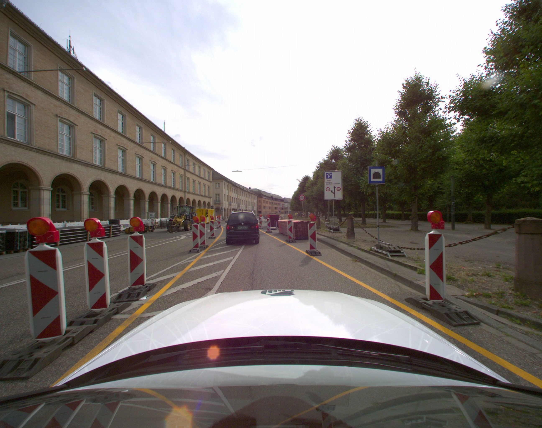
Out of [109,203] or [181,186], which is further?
[181,186]

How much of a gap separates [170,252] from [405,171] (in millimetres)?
14540

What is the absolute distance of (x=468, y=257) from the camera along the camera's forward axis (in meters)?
5.87

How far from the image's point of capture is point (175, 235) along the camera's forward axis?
53.3 ft

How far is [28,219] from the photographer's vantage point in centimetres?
1569

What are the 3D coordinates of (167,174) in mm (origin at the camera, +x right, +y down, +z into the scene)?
(-16905, -5911, 31960)

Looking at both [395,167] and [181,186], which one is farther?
[181,186]

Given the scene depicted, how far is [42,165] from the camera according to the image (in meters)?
13.9

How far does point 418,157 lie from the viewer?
12640 mm

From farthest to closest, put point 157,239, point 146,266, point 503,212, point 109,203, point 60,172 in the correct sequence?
1. point 503,212
2. point 109,203
3. point 60,172
4. point 157,239
5. point 146,266

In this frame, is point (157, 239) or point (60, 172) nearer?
point (157, 239)

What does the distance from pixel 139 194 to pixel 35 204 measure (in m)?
13.3

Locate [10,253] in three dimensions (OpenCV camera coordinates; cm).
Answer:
(-1179, 179, 905)

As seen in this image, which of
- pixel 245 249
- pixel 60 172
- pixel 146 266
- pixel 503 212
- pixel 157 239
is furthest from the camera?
pixel 503 212

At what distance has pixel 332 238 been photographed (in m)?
10.7

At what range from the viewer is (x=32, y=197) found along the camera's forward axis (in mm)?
16047

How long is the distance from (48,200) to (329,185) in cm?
1975

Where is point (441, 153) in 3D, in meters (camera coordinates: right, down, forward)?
(9.68, -3.38, 11.75)

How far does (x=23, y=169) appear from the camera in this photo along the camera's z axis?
13184 millimetres

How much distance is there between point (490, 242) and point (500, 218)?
2435 cm

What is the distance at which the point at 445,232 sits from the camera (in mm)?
13229

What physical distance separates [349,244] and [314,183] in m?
26.6

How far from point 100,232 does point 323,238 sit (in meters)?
15.1
